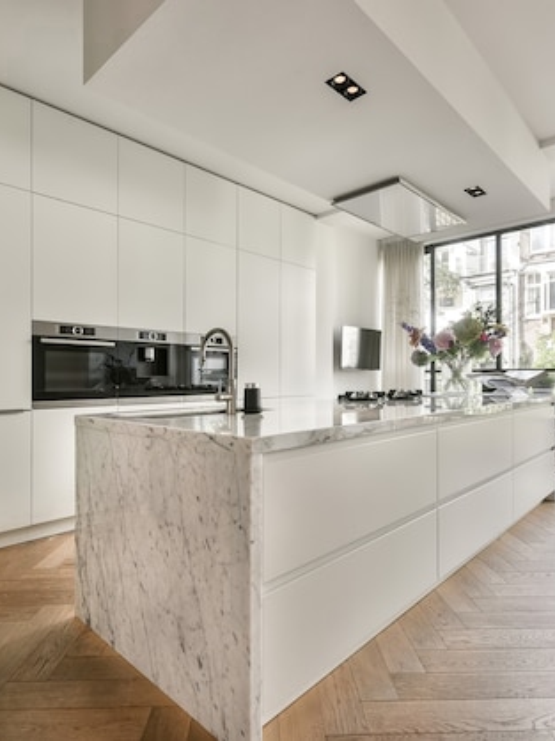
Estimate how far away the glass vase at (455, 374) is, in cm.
332.6
